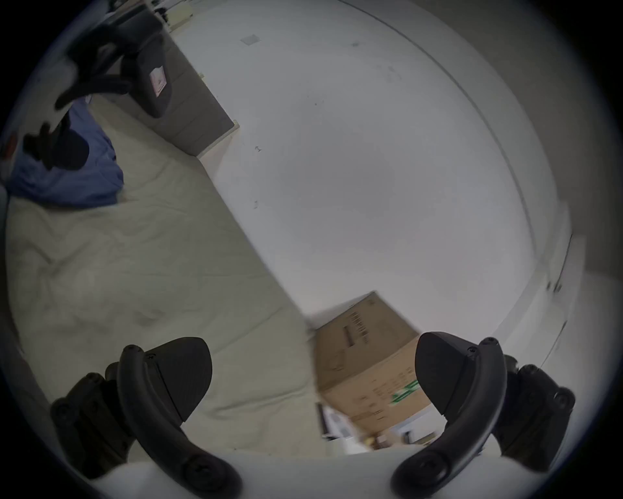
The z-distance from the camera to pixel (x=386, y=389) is 59 centimeters.
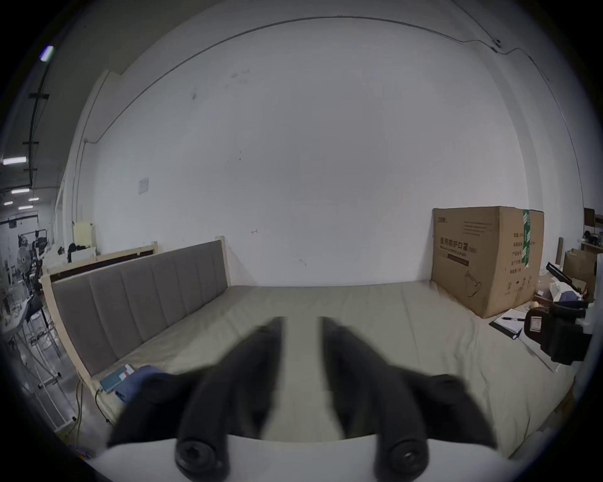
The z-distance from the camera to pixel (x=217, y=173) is 122 centimeters.
